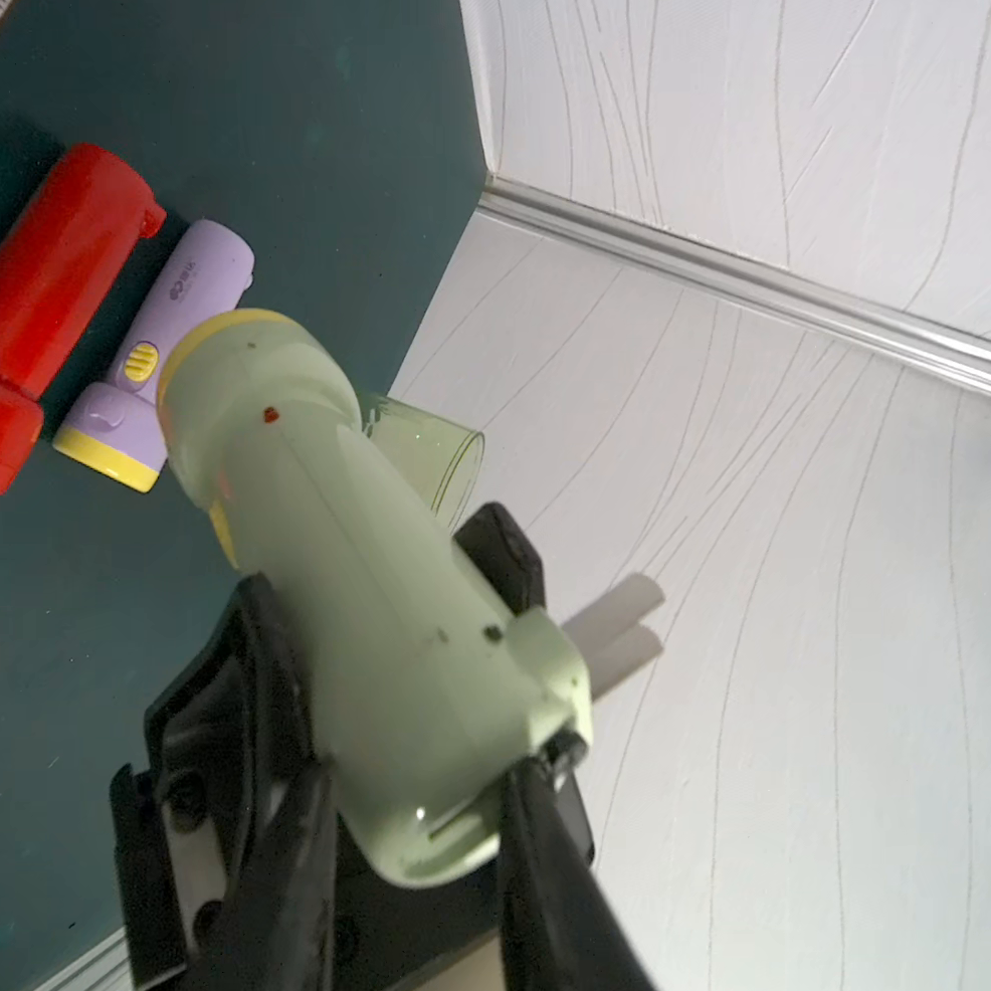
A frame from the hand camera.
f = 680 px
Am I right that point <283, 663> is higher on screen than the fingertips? yep
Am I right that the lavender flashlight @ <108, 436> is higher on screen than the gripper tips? yep
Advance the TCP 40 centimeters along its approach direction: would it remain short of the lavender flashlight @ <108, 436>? nope
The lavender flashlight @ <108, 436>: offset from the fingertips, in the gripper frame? 132 millimeters to the left, then 46 millimeters down, then 188 millimeters forward
